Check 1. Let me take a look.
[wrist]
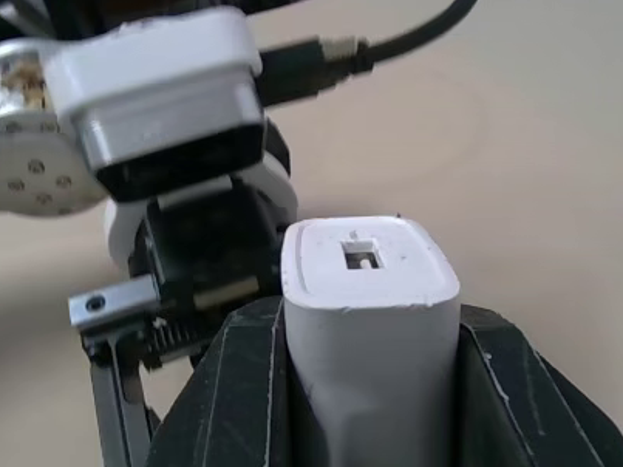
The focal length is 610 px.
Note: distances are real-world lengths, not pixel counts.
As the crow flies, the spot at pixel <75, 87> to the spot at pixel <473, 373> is 9.7 centimetres.
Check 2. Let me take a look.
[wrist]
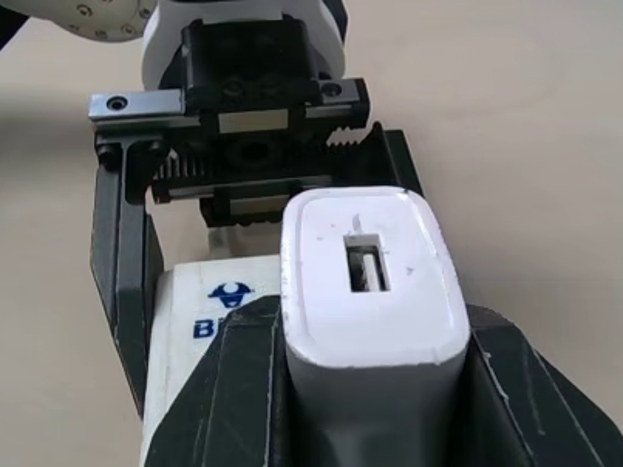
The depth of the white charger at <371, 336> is 7.3 centimetres.
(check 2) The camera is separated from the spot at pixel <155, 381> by 11.7 centimetres.
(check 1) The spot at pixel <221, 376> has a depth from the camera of 7.0 centimetres.
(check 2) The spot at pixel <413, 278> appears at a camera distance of 8.1 centimetres.
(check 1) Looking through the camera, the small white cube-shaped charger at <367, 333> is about 7.0 centimetres away.
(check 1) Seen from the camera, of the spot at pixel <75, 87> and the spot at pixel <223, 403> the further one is the spot at pixel <75, 87>.
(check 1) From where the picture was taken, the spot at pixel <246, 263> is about 17.0 centimetres away.
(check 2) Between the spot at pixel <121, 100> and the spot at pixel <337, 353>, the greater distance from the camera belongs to the spot at pixel <121, 100>.
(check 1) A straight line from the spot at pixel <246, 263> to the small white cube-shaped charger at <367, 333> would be 10.2 centimetres long.
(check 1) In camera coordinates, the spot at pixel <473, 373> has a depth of 7.3 centimetres.
